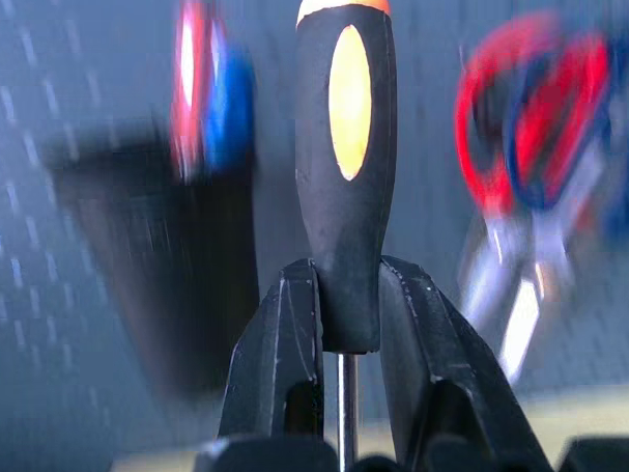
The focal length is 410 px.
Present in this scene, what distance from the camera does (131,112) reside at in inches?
9.83

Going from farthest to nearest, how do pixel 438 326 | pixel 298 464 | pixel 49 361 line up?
pixel 49 361 → pixel 438 326 → pixel 298 464

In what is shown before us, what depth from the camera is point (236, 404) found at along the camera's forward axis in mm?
63

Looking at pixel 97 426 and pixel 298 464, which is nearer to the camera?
pixel 298 464

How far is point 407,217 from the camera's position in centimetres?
27.1

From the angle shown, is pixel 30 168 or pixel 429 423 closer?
pixel 429 423

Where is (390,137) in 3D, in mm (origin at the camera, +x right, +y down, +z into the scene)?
(17, -23, 94)

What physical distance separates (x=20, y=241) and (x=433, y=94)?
0.297 meters

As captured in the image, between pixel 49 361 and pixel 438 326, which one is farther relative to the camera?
pixel 49 361

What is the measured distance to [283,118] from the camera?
0.249 m

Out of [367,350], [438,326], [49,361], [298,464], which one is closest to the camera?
[298,464]

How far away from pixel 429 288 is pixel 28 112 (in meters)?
0.277

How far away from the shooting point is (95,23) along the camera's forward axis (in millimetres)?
229

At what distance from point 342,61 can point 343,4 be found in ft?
0.041

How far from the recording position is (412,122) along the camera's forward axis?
0.247 meters

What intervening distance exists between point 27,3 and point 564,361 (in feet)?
1.528

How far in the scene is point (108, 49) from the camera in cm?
23.5

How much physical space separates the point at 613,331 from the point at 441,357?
360mm

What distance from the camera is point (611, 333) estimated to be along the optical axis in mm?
339

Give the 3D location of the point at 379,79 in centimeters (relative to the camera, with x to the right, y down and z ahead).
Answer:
(1.4, -3.5, 9.0)

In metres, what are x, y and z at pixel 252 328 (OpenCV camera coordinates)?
(-0.012, 0.018, 0.077)

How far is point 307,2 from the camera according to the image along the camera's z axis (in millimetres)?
94
